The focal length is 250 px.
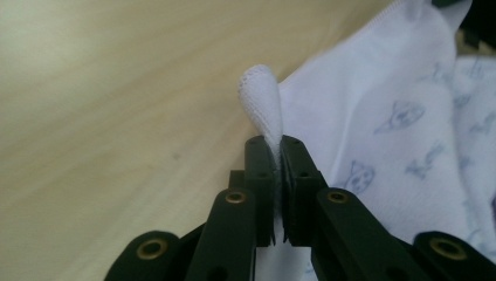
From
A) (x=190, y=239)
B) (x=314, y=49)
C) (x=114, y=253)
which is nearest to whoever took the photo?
(x=190, y=239)

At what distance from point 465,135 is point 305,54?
0.138 m

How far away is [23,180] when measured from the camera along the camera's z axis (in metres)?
0.118

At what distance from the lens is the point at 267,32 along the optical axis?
0.236m

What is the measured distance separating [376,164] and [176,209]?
4.69 inches

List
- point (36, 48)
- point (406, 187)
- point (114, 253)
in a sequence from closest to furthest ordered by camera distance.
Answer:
1. point (114, 253)
2. point (406, 187)
3. point (36, 48)

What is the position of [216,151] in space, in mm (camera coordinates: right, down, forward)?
(-19, 7, 153)

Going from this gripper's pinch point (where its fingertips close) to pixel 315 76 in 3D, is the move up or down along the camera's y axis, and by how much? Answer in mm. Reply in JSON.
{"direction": "up", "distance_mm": 54}

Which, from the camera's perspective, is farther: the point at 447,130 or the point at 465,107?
the point at 465,107

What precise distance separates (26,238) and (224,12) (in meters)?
0.217

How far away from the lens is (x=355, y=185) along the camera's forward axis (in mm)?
148

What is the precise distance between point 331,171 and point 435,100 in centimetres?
9.7

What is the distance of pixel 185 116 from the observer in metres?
0.161

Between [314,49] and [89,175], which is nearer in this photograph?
[89,175]

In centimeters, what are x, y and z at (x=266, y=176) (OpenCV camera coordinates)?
(0.6, 1.1, 8.0)

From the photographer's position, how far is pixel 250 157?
0.093m

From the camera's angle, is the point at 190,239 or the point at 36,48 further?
the point at 36,48

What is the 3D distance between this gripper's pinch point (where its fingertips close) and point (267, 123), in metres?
0.016

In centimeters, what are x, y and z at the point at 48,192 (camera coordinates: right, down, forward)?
(-9.4, 2.4, 11.8)

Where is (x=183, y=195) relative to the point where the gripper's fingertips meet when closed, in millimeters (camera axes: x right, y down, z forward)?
(-44, 21, 21)

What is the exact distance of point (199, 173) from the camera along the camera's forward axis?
143 mm

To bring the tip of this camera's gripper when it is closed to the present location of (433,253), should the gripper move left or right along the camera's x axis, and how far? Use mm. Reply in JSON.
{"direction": "right", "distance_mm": 30}

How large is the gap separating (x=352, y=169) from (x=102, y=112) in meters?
0.154

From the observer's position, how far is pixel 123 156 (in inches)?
5.40

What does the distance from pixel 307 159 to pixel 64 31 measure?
189 millimetres

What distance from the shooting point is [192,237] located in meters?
0.065

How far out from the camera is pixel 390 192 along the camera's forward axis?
0.446 feet
